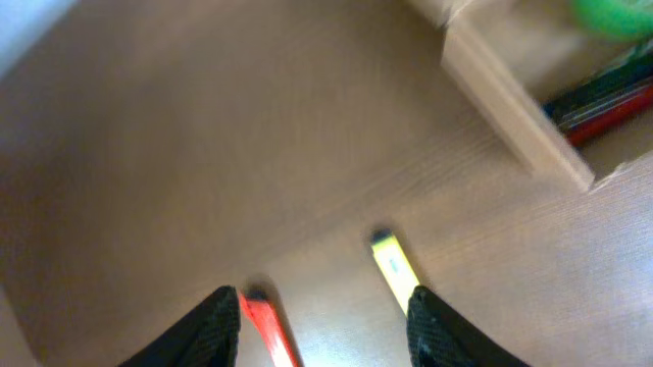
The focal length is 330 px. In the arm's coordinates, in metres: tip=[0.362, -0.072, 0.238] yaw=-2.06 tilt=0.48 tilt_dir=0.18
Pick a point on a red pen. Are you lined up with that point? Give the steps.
Red pen: at (267, 326)
Where the gripper would land: (403, 200)
Offset right in the picture ≈ -0.146 m
Offset up in the picture ≈ -0.150 m
Picture right, in the arm's axes = (cos(yaw), sin(yaw)) = (cos(-2.06), sin(-2.06)) = (-0.470, -0.883)
Picture up, in the arm's axes = (-sin(yaw), cos(yaw)) = (0.883, -0.470)
Move = offset right · picture right + offset up · picture up = -0.146 · (-0.470, -0.883) + (-0.150) · (0.883, -0.470) = (-0.064, 0.199) m
Target = tip + move = (0.362, -0.072) + (-0.064, 0.199) = (0.298, 0.127) m
Distance to move = √((-0.064)² + 0.199²) = 0.209 m
Lined up (within 0.02 m)? 0.209 ≥ 0.02, so no
